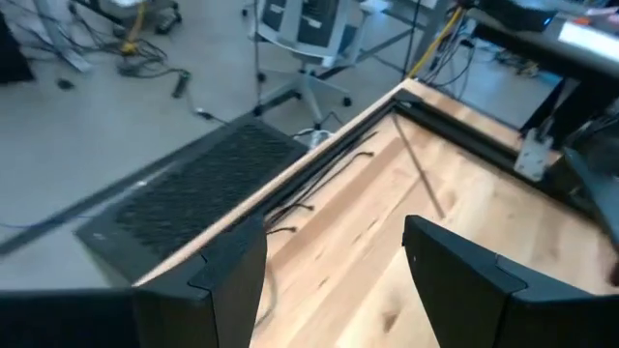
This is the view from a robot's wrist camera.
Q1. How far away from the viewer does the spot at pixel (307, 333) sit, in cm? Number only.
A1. 37.3

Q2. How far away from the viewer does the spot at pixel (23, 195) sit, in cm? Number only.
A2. 135.7

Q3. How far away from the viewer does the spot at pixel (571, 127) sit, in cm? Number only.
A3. 80.7

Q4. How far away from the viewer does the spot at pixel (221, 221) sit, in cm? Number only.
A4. 44.4

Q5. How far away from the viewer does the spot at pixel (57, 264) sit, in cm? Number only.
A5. 118.7

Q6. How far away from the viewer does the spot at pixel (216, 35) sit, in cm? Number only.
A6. 263.2

